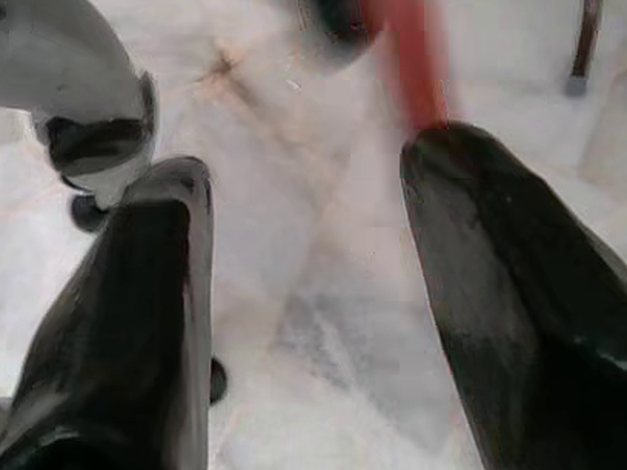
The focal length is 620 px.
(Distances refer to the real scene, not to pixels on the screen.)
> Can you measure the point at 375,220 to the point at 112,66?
Around 50.7 cm.
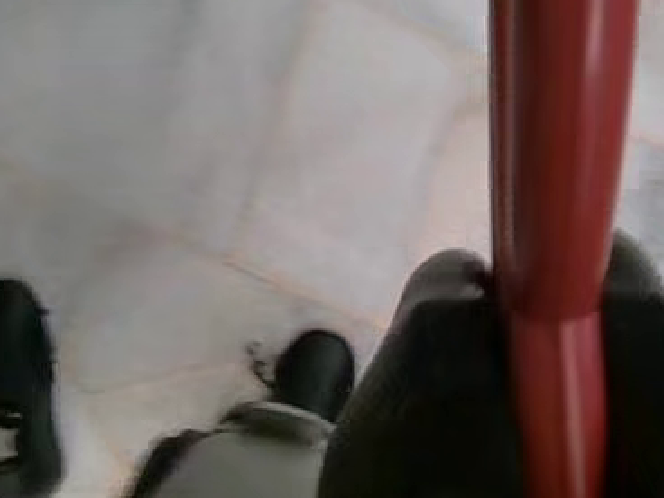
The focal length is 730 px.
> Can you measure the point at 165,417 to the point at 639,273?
Around 62.0 cm.
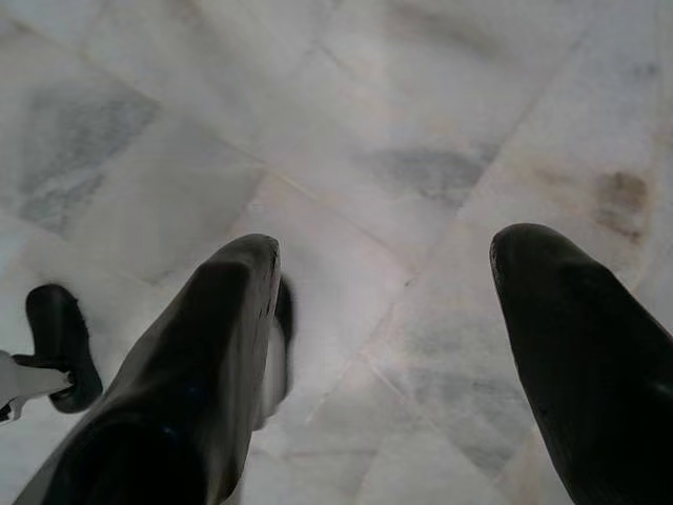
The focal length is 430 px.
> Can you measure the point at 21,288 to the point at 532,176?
Around 79.4 cm.
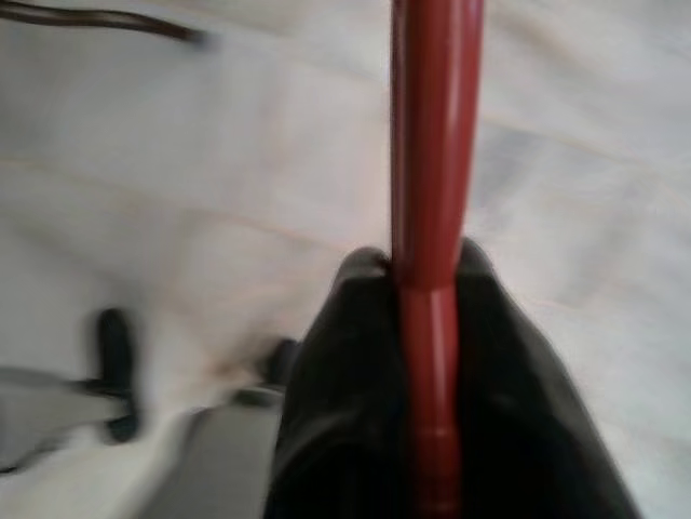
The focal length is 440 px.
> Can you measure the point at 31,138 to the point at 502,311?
Around 91.7 cm.
